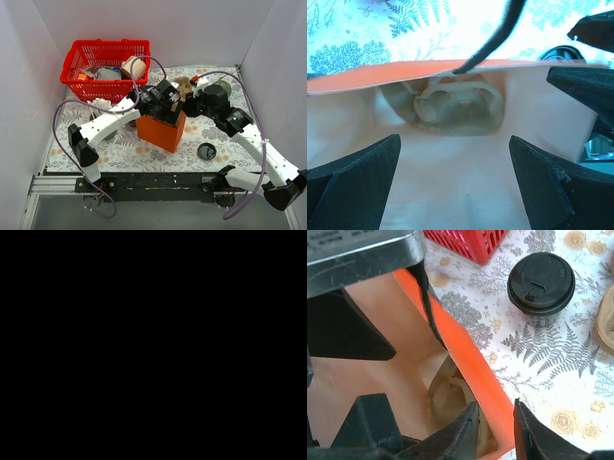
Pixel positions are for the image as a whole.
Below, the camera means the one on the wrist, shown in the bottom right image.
Before the grasp: does the takeout coffee at x=541, y=282 fit within a 35 millimeters grip aperture?
A: Yes
B: No
=> B
